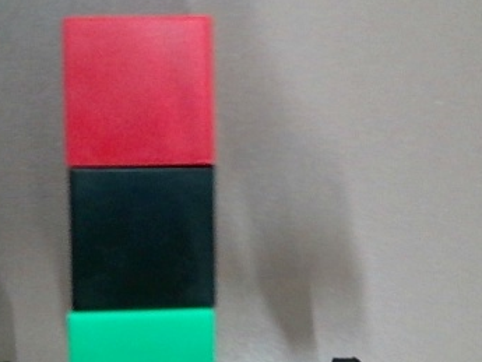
If a marble started at the red cube @ column 140, row 88 and rolled straight toward the left edge of the photo, would it cross the photo's centre line?

no

After a quarter turn clockwise of the image, which of the red cube @ column 140, row 88 or the black cube @ column 143, row 238 lies closer to the left edge?

the black cube

